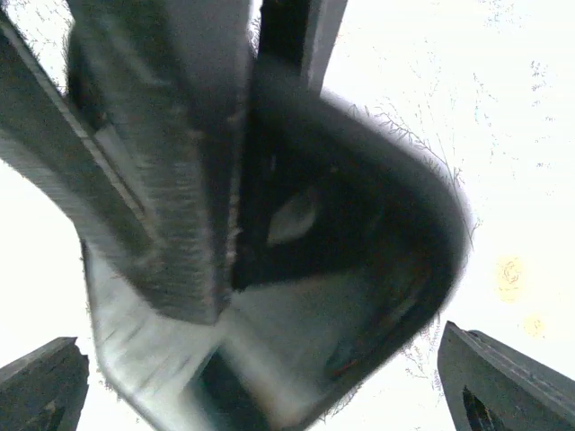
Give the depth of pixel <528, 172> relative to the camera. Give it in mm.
approx. 296 mm

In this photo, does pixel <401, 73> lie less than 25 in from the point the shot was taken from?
yes

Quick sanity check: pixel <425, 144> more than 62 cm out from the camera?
no

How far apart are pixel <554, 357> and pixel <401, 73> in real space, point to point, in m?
approx. 0.238 m

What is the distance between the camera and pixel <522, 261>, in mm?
approx. 290 mm

